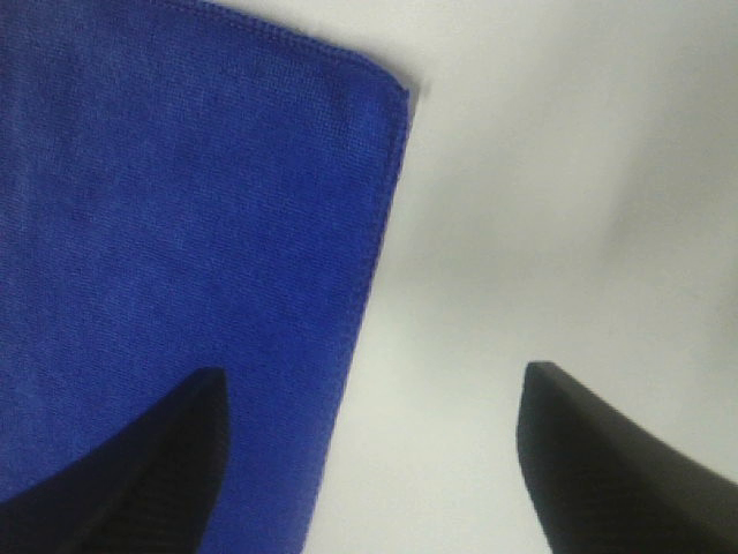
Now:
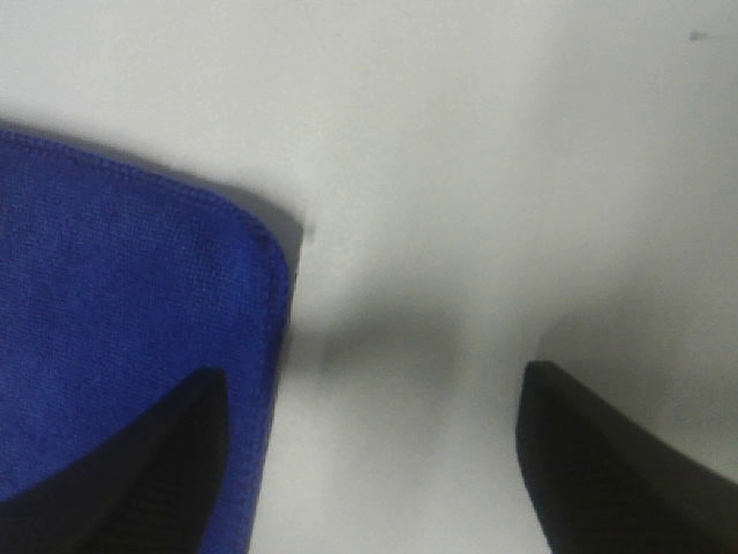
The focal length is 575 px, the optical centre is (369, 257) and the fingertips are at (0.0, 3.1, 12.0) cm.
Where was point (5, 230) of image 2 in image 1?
[154, 82]
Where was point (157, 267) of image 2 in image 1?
[297, 115]
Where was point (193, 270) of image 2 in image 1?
[328, 119]
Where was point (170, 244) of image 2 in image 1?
[309, 96]
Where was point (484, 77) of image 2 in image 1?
out of view
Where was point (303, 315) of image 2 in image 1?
[414, 160]
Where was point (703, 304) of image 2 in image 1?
out of view
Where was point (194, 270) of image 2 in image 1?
[328, 119]
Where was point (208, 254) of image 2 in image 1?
[340, 106]
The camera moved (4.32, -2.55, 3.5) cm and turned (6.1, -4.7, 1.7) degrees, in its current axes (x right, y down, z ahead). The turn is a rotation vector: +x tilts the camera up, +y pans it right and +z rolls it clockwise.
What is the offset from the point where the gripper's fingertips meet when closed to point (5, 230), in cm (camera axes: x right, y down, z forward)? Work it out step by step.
Match in image 1: (154, 82)
Lens distortion: small
Without the rotation = (154, 82) rotated by (-6.1, 4.7, -1.7) degrees = (207, 156)
Parallax in x = 207 - 5 = 202 px
Pixels from centre = 207 - 369 = -162 px
Depth = (focal length * move right - pixels from centre * move ahead) / parallax = (575 * 4.32 - (-162) * 3.5) / 202 = (2484 - (-567)) / 202 = 3051 / 202 = 15.1 cm
Right of the camera ≈ -9.4 cm
Down from the camera ≈ -0.7 cm
Offset = (right, down, depth) - fingertips = (-9.4, -0.7, 15.1) - (0.0, 3.1, 12.0) = (-9.4, -3.8, 3.1) cm
Would closing now pinch that exact spot? no
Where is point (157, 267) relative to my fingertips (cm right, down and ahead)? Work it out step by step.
Match in image 1: (297, 115)
Lens distortion: small
Without the rotation = (297, 115) rotated by (-6.1, 4.7, -1.7) degrees = (342, 181)
Parallax in x = 342 - 157 = 185 px
Pixels from centre = 342 - 369 = -27 px
Depth = (focal length * move right - pixels from centre * move ahead) / parallax = (575 * 4.32 - (-27) * 3.5) / 185 = (2484 - (-94.5)) / 185 = 2578.5 / 185 = 13.9 cm
Right of the camera = (x - centre x) * depth / focal length = (157 - 369) * 13.9 / 575 = -5.1 cm
Down from the camera = (y - centre y) * depth / focal length = (267 - 257) * 13.9 / 575 = 0.2 cm
Offset = (right, down, depth) - fingertips = (-5.1, 0.2, 13.9) - (0.0, 3.1, 12.0) = (-5.1, -2.9, 1.9) cm
Would closing now pinch that exact spot? no
